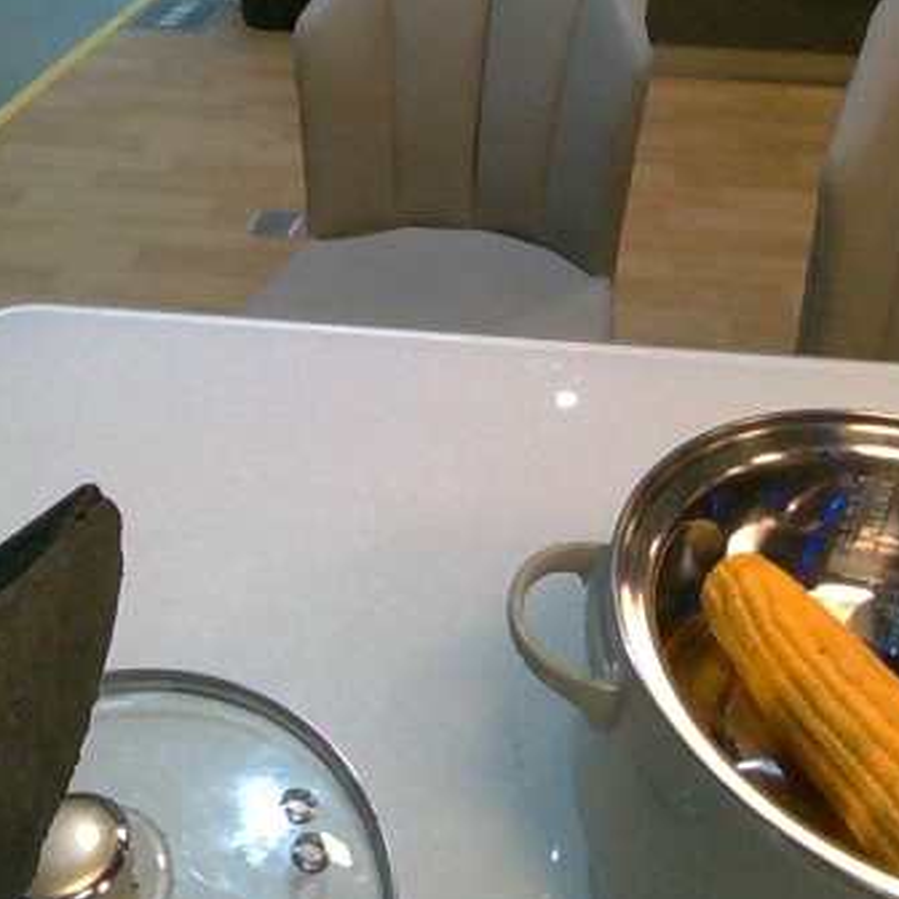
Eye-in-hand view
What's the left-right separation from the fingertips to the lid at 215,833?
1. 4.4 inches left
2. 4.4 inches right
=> 1
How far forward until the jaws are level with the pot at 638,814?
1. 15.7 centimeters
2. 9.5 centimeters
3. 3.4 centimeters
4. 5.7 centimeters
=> 1
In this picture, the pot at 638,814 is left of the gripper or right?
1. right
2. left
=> 1
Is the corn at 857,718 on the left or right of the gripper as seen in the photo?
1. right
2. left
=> 1
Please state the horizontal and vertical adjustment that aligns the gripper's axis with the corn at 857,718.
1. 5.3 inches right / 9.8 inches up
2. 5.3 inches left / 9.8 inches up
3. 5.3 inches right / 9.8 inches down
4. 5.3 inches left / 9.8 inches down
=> 3
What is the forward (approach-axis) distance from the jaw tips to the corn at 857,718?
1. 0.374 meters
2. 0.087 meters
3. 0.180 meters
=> 3
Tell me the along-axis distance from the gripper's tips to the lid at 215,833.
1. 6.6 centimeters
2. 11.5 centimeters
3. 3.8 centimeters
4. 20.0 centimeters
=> 4
